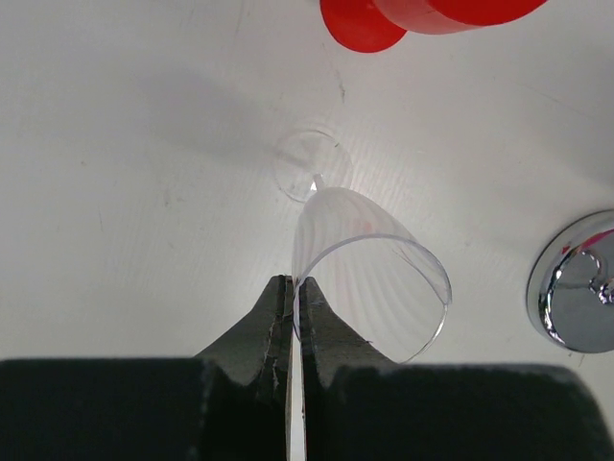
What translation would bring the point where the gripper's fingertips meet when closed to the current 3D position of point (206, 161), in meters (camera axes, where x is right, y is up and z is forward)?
(-0.078, 0.075, 0.187)

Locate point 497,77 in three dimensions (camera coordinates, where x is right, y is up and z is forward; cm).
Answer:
(15.7, 12.6, 34.4)

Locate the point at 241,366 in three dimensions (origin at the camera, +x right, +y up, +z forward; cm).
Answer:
(-1.1, -2.3, 7.2)

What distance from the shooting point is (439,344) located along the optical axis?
41.4cm

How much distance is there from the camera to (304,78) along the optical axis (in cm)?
32.6

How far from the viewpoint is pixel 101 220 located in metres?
0.34

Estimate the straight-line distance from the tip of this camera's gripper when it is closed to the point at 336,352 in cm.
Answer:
7.0

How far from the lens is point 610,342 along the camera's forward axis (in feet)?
1.36

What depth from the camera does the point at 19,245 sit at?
1.115 ft

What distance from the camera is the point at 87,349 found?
37.4 cm

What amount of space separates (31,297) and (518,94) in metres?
0.45

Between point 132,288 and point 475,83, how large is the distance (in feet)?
1.11

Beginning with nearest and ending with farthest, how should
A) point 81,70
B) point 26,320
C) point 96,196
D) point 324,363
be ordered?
1. point 324,363
2. point 81,70
3. point 96,196
4. point 26,320

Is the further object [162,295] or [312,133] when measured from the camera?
[162,295]

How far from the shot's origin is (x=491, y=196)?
0.37 metres

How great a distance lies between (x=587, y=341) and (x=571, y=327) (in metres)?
0.03

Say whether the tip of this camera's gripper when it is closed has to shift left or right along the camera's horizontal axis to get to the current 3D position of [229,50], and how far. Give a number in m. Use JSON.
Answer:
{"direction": "left", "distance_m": 0.055}

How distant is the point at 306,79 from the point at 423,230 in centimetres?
16.7

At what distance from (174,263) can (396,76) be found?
0.24m

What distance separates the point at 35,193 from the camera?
0.33m

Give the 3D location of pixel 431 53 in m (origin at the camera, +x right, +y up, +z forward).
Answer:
(0.099, 0.141, 0.332)

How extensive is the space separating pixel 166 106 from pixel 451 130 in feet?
0.76

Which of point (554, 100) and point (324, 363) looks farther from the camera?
point (554, 100)

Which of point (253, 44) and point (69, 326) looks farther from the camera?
point (69, 326)

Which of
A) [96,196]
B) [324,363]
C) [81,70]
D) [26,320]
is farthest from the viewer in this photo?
[26,320]

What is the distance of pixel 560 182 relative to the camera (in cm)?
37.8

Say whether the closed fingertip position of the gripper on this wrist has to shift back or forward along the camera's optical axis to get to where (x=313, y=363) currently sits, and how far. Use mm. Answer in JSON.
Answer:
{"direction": "back", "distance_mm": 75}
